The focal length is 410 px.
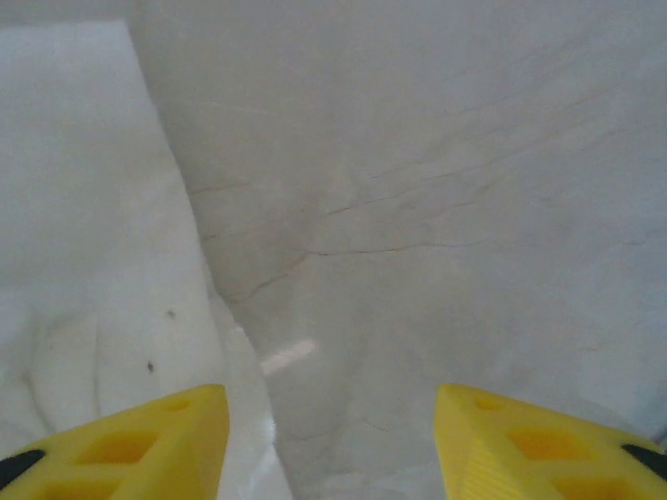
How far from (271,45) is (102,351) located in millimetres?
121

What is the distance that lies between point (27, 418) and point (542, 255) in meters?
0.242

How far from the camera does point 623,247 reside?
0.259m

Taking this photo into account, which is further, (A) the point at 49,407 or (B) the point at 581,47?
(B) the point at 581,47

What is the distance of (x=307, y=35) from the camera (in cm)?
15.0

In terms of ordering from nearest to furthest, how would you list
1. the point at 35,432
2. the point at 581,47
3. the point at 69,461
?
1. the point at 69,461
2. the point at 35,432
3. the point at 581,47

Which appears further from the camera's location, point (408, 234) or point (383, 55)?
point (408, 234)

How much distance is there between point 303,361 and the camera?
17.2 cm

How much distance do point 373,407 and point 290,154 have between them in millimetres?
123

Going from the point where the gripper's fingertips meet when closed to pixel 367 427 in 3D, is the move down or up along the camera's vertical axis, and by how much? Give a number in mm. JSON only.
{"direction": "down", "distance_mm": 49}

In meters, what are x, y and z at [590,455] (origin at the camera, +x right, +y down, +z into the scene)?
(0.040, 0.031, 0.062)

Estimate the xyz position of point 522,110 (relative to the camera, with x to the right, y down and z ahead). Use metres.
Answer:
(0.097, -0.070, 0.202)

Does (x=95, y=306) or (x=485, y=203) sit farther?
(x=485, y=203)

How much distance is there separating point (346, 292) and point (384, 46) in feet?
0.334

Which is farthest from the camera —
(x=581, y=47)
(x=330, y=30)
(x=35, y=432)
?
(x=581, y=47)

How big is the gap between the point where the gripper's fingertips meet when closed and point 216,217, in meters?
0.083

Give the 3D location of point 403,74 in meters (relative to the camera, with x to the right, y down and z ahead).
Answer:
(0.032, -0.074, 0.170)

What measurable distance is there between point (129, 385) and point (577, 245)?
0.243 metres

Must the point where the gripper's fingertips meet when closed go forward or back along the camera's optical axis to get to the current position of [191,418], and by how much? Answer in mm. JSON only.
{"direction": "back", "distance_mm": 19}

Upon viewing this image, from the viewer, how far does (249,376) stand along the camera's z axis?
0.163m

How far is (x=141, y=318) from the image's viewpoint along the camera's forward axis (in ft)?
0.464

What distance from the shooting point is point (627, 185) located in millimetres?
250

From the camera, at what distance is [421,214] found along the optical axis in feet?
0.609

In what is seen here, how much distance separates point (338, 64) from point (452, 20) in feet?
0.199

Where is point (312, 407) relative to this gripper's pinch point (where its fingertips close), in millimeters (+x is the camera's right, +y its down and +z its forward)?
(-8, 33, 86)

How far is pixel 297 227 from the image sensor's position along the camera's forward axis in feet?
0.527

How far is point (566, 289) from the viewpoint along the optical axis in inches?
9.48
